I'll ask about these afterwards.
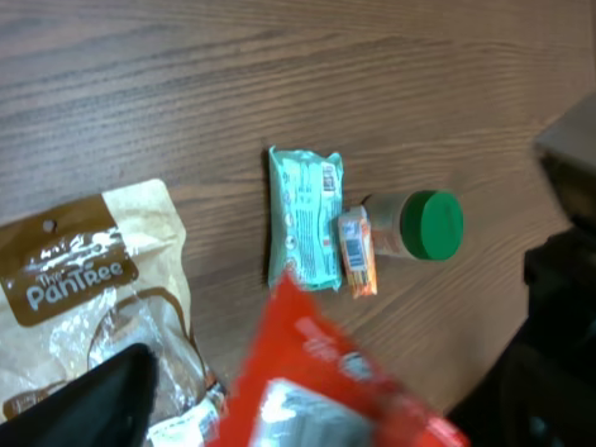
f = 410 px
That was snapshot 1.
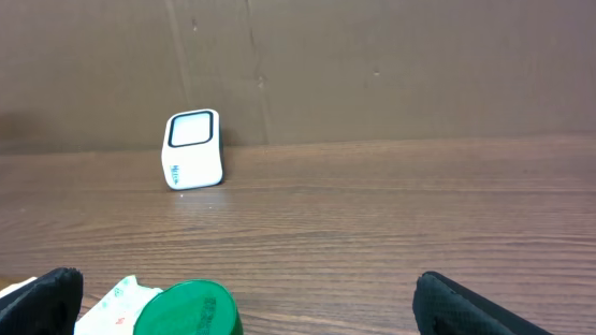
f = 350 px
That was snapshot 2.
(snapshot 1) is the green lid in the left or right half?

right

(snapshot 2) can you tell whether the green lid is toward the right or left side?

left

